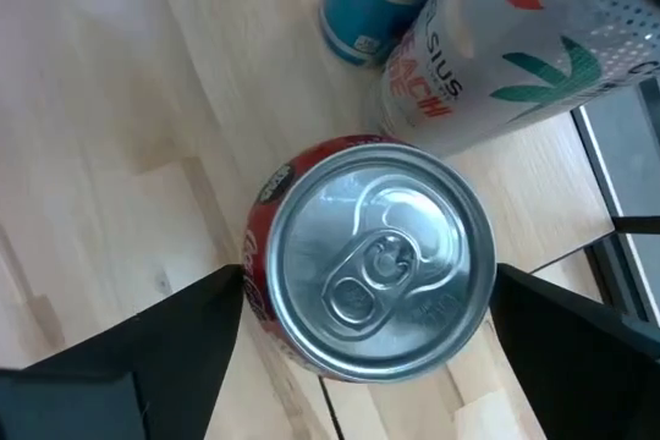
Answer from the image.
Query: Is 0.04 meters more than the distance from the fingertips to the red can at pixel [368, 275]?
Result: Yes
